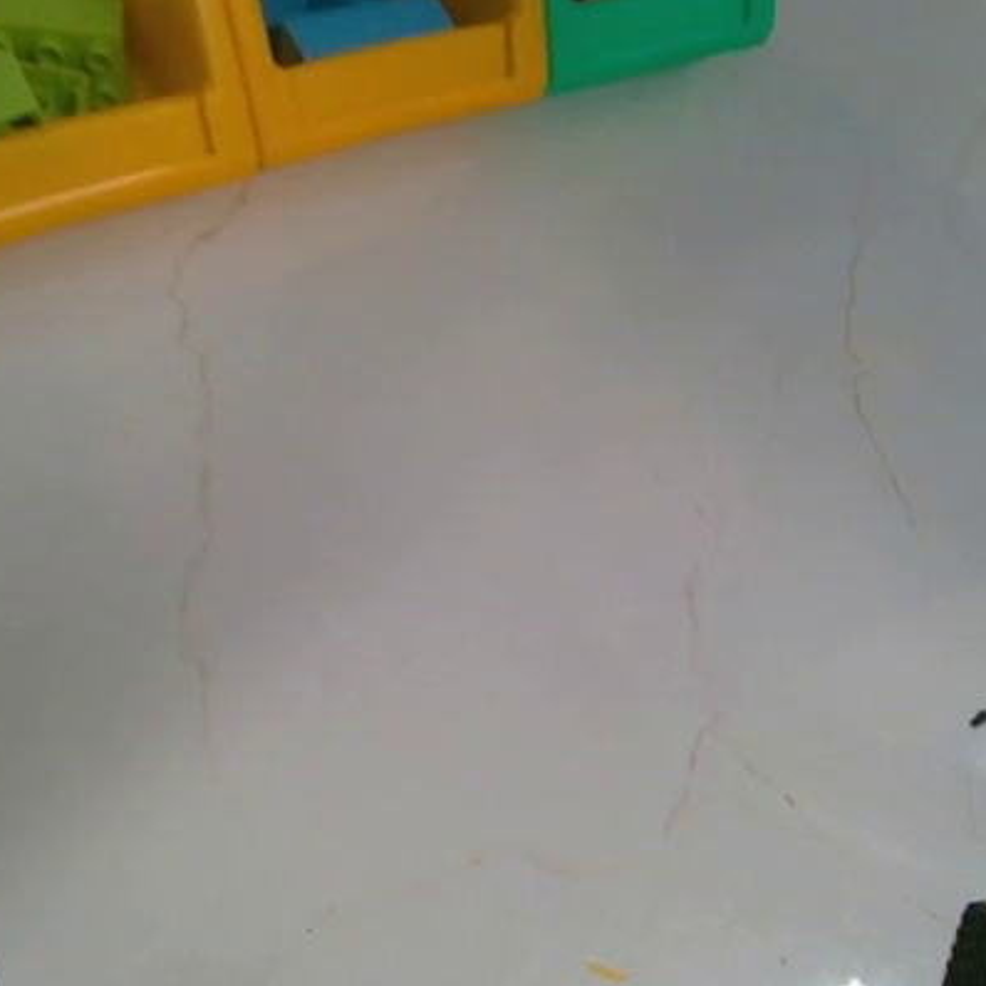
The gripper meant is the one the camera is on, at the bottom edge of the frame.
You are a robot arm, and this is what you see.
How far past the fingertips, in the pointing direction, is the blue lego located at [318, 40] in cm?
32.7 centimeters
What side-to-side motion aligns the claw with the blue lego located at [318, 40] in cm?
left by 4.8 centimeters
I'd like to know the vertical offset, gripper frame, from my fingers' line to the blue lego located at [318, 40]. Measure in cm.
up by 9.9 centimeters
